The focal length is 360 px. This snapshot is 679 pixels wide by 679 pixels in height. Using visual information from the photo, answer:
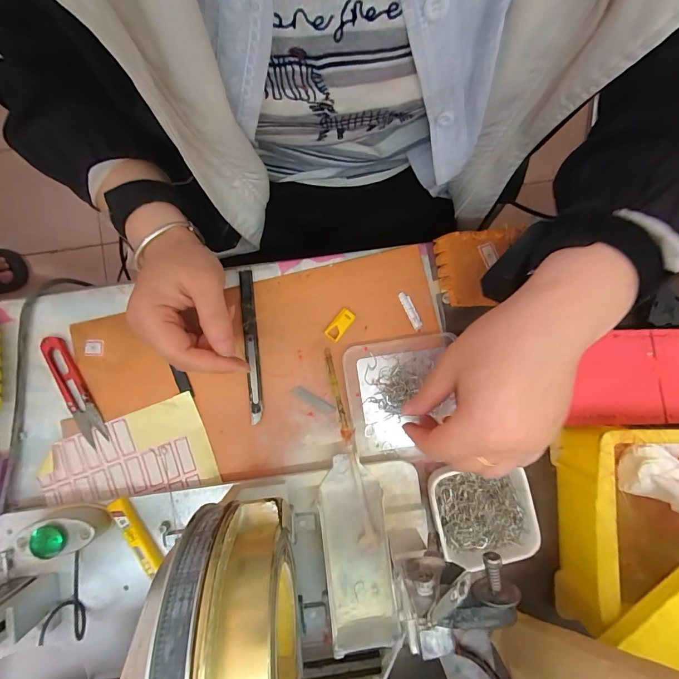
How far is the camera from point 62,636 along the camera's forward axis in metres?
0.286

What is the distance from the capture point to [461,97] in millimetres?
258

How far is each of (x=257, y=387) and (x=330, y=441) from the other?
0.266 ft

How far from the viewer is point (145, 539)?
289 mm

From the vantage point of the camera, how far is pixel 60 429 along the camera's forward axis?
316mm

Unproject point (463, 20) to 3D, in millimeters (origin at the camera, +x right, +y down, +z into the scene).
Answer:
(71, -182, 206)

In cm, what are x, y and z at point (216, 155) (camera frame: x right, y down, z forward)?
(-9.4, -14.0, 27.4)

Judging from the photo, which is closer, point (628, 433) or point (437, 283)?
point (628, 433)

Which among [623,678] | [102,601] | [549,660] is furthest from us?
[102,601]

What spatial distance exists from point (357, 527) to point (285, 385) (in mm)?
133

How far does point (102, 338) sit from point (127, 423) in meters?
0.079

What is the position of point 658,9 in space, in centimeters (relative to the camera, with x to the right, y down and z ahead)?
(15.4, -15.9, 17.4)

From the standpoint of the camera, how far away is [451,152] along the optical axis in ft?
0.979

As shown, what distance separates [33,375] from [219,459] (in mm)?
181

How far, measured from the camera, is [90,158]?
28.0cm

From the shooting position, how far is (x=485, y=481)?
312 millimetres

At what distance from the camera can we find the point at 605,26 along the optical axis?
195 millimetres

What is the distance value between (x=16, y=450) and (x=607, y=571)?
0.478 meters

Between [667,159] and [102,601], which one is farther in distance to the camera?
[102,601]

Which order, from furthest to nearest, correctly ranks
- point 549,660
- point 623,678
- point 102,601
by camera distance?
point 102,601
point 549,660
point 623,678

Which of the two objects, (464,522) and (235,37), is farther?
(464,522)

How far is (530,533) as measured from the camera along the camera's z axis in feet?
0.996

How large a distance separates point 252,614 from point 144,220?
0.890 ft
